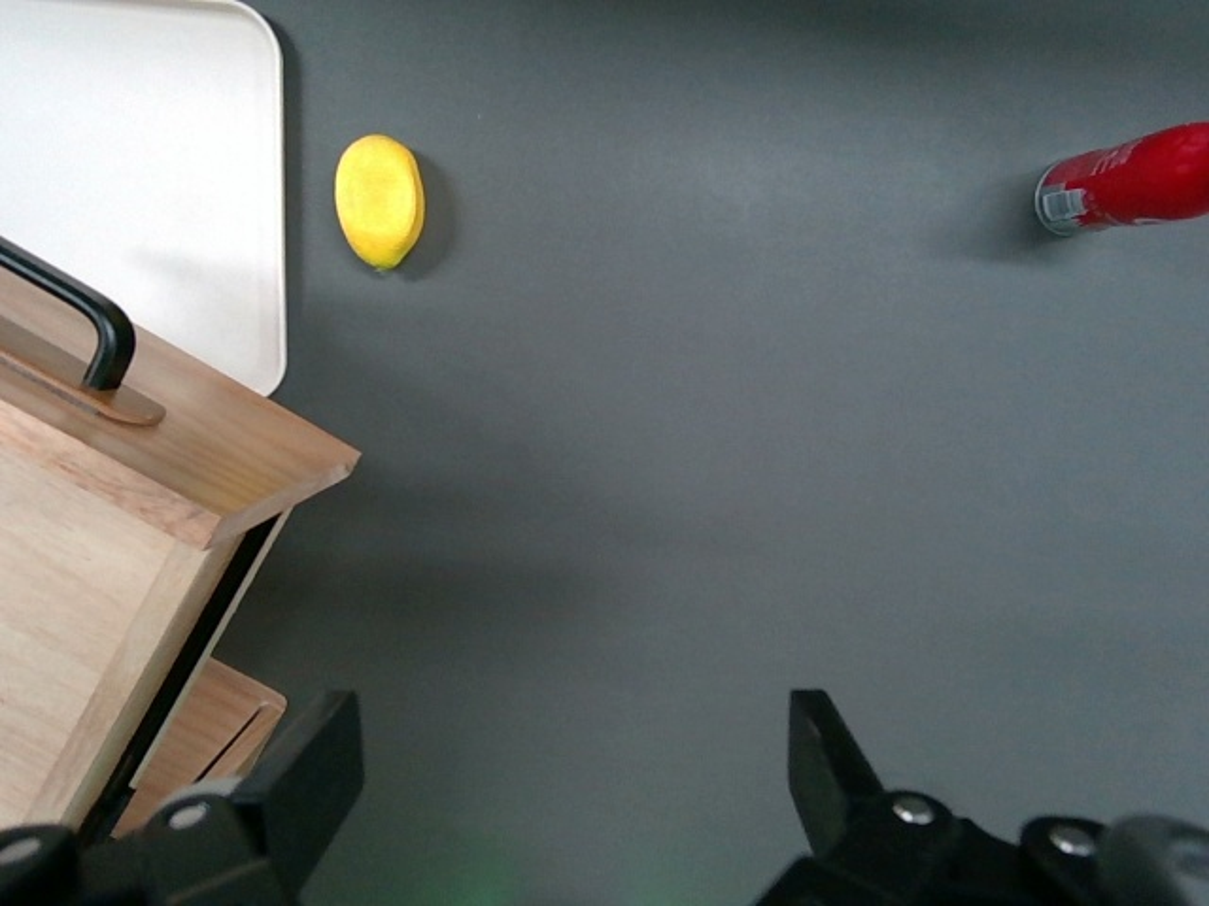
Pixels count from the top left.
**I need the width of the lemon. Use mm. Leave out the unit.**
57

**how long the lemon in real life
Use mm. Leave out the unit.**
86

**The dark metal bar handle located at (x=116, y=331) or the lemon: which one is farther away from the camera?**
lemon

